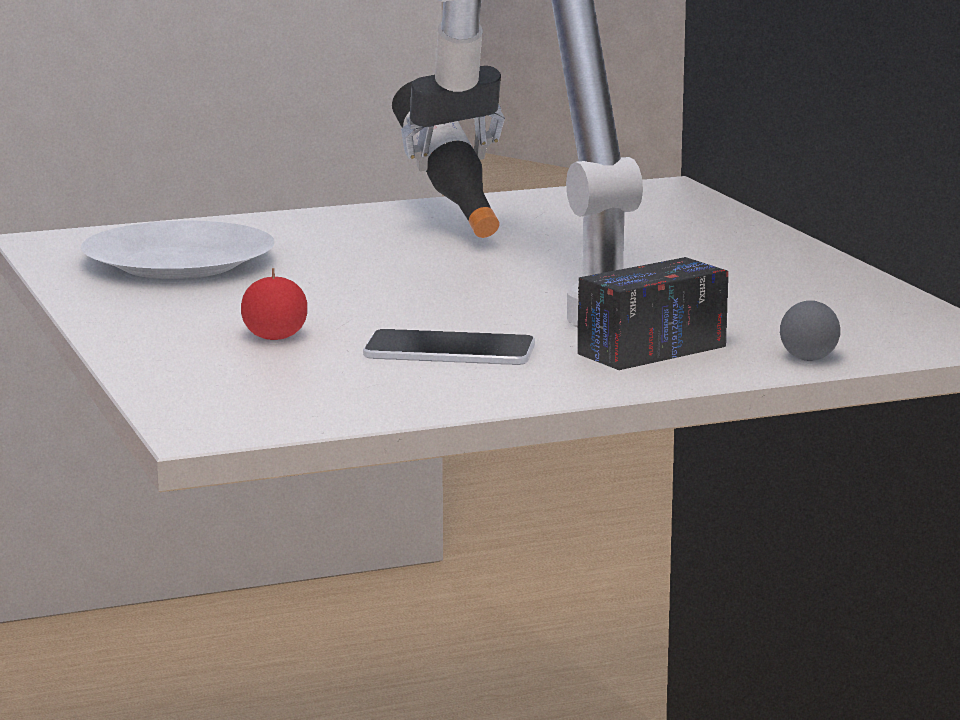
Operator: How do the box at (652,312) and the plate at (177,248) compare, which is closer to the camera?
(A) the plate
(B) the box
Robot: (B) the box
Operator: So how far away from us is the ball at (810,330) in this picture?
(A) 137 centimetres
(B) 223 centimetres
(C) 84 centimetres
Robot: (B) 223 centimetres
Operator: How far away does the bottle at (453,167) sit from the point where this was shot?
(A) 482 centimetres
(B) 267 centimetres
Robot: (B) 267 centimetres
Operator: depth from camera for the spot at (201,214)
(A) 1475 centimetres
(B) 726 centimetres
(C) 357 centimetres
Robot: (C) 357 centimetres
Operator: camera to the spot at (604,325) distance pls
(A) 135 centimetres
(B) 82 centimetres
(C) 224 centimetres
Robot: (C) 224 centimetres
